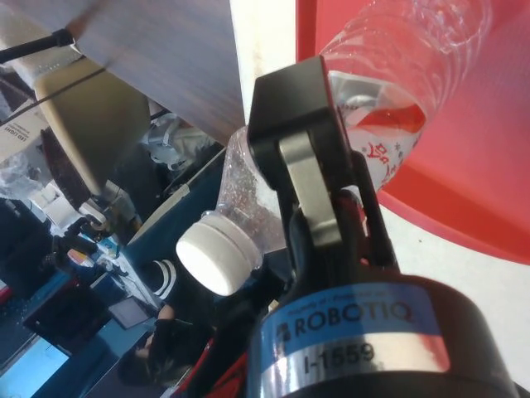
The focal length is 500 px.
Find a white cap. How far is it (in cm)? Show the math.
Position in the image: (218, 253)
Edge pixels: (191, 226), (244, 279)
Size in the image = sqrt((244 - 191)**2 + (279 - 226)**2) = 75 px
True size ~ 3.4 cm
Depth = focal length * true size / size in the image = 500 * 3.4 / 75 = 22.7 cm
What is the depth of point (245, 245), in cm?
22.6
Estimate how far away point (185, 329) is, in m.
2.729
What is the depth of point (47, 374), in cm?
432.0
